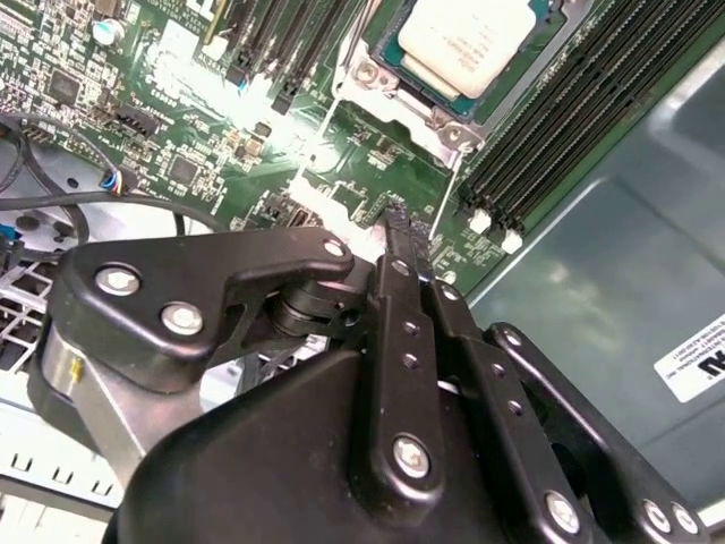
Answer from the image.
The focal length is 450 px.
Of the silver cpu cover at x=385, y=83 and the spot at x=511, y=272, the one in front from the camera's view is the silver cpu cover at x=385, y=83.
